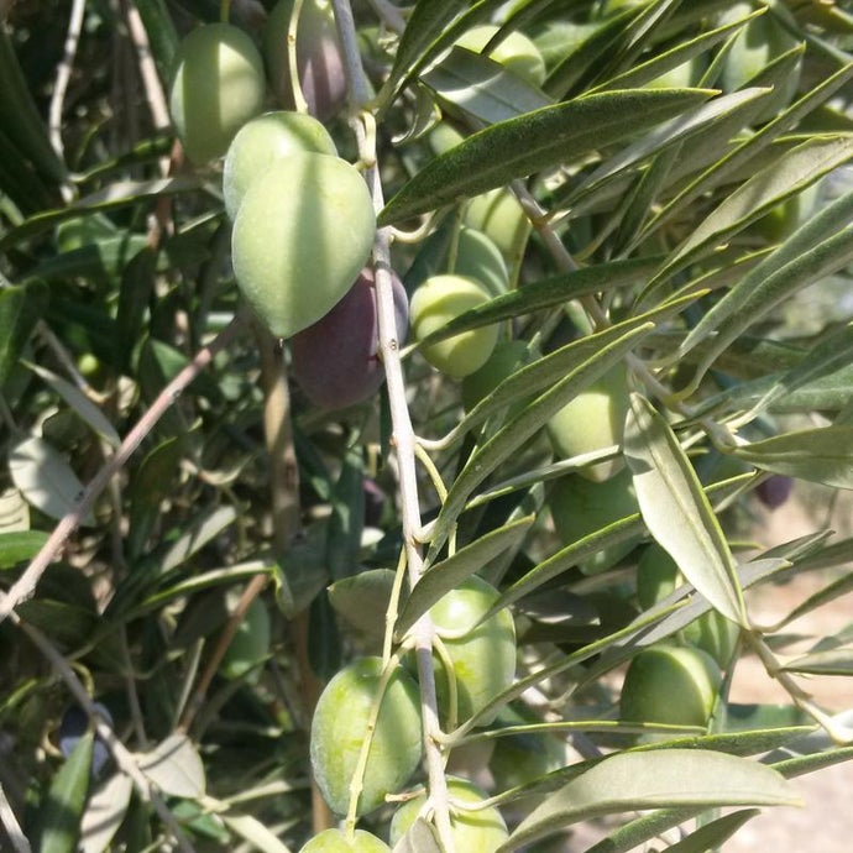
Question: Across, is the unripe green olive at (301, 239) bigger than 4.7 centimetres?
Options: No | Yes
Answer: No

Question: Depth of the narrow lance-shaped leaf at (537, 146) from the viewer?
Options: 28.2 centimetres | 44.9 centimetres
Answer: 28.2 centimetres

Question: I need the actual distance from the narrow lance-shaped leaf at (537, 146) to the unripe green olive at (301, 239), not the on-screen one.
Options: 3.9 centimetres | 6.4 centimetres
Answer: 3.9 centimetres

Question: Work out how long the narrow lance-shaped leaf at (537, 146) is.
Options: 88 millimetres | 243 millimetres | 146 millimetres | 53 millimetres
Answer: 53 millimetres

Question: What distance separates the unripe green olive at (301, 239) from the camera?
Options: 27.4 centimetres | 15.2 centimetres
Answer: 27.4 centimetres

